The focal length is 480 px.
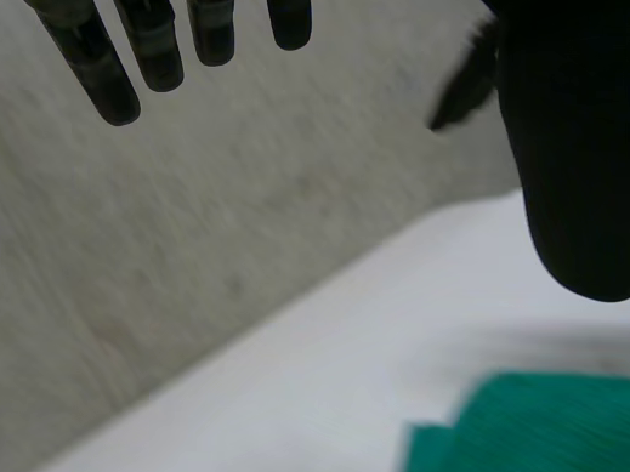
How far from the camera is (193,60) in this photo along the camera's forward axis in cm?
70.5

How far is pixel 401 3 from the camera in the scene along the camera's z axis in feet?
3.082

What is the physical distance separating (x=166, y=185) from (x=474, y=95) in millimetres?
518

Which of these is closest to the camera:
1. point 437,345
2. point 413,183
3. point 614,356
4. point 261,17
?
point 614,356

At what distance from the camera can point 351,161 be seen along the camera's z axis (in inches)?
33.38

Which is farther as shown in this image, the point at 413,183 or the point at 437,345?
the point at 413,183

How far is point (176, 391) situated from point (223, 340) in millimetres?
107

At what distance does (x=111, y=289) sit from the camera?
62.6 centimetres

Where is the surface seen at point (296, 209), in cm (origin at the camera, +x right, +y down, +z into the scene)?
(-3.0, -4.4, 78.2)

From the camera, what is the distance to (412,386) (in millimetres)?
387

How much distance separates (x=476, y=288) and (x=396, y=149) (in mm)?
452

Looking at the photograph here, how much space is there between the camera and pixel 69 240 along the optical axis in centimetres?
60.3

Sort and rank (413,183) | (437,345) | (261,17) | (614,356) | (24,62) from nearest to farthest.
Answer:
1. (614,356)
2. (437,345)
3. (24,62)
4. (261,17)
5. (413,183)

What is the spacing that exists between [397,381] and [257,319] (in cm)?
36.5

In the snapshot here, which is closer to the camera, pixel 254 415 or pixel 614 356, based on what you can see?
pixel 614 356

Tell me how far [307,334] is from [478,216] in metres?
0.344

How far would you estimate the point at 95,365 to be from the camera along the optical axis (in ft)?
1.998

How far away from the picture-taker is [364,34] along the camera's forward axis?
88.5 cm

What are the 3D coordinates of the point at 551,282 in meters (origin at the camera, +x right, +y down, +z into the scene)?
(0.221, 0.043, 0.449)

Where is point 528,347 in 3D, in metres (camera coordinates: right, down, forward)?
(0.164, 0.086, 0.368)

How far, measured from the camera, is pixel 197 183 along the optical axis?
69.7cm

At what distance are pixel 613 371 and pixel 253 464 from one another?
267 millimetres

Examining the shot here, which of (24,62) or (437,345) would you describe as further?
(24,62)
